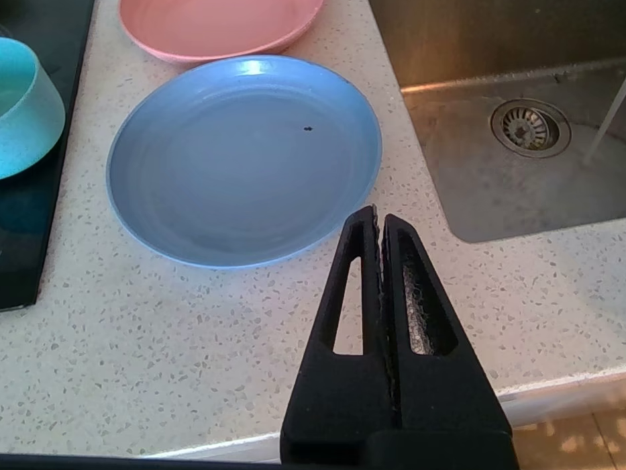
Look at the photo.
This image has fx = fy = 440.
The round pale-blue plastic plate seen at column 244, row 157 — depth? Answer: about 35.1 cm
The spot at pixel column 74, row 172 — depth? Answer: about 35.7 cm
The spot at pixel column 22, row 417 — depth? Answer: about 26.5 cm
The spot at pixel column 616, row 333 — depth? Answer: about 26.3 cm
